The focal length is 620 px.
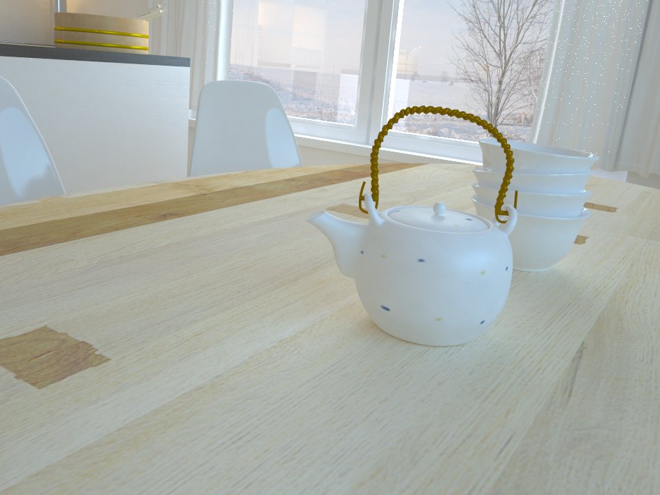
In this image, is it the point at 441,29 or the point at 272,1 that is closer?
the point at 441,29

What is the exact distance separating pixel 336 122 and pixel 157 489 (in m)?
3.38

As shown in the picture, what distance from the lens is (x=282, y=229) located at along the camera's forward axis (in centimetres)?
91

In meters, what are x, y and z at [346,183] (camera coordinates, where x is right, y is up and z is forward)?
(0.04, 0.13, 1.30)

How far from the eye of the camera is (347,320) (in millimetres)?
608

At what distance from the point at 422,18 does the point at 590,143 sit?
1.12 meters

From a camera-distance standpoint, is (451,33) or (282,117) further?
(451,33)

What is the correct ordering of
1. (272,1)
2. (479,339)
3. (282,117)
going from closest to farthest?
(479,339)
(282,117)
(272,1)

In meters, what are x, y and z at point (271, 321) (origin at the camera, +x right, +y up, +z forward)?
(-0.06, -0.07, 0.59)

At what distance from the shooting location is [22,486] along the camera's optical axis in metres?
0.35

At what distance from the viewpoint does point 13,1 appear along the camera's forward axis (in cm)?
428

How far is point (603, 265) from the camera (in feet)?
2.84

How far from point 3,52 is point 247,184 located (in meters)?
1.29

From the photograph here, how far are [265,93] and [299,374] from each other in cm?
152

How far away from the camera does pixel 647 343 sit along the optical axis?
2.02ft

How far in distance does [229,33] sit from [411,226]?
11.6 feet

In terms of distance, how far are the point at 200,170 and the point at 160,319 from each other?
1235 mm

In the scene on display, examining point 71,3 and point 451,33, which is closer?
point 451,33

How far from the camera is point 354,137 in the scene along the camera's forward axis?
3536mm

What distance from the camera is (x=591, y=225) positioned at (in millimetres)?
1108

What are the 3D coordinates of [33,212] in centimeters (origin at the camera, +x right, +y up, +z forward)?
(-43, 5, 88)

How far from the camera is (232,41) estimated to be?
3913mm

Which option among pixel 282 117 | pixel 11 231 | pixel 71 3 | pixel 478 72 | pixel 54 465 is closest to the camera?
pixel 54 465
